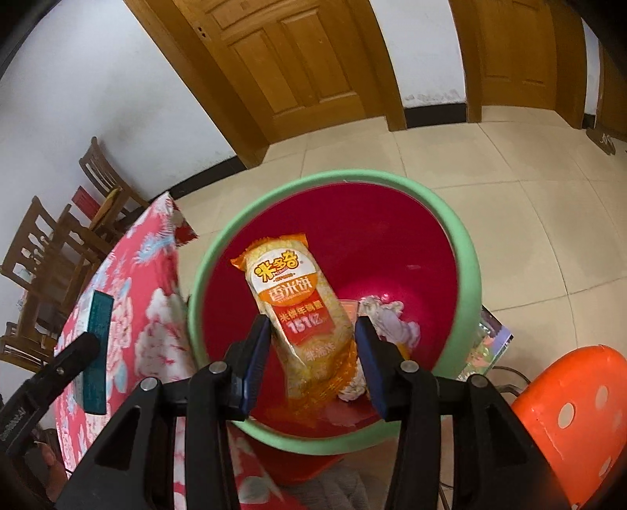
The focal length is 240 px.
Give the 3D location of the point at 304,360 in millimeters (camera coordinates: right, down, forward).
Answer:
(-3, 48, 109)

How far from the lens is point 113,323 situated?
0.232 metres

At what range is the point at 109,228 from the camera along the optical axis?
124.1cm

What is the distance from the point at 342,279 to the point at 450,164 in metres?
0.847

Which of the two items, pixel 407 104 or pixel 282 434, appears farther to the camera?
pixel 407 104

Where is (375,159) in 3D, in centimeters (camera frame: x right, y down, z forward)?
(29.8, -47.1, 103.1)

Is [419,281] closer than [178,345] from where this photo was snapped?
No

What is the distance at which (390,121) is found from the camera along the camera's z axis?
1.055 metres

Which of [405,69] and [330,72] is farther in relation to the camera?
[330,72]

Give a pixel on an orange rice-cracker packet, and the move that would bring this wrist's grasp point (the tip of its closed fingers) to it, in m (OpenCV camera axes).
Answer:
[298, 314], offset (-0.008, -0.009, -0.011)

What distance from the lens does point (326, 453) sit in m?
0.109

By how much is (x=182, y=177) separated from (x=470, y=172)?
5.843ft

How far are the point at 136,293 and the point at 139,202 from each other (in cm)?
178.6

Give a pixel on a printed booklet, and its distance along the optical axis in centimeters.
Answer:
(486,345), 28.9 centimeters

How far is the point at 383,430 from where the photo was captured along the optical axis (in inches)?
3.97

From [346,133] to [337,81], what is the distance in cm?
32.0

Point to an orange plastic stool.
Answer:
[568, 400]

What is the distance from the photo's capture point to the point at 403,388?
2.70 inches

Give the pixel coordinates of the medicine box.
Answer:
[98, 334]

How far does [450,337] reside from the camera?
0.105m

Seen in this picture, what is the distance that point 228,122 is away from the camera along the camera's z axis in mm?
1135
